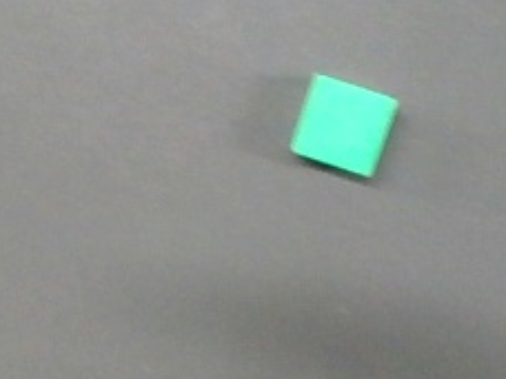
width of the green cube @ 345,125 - 1.5in
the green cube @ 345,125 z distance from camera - 14.9in
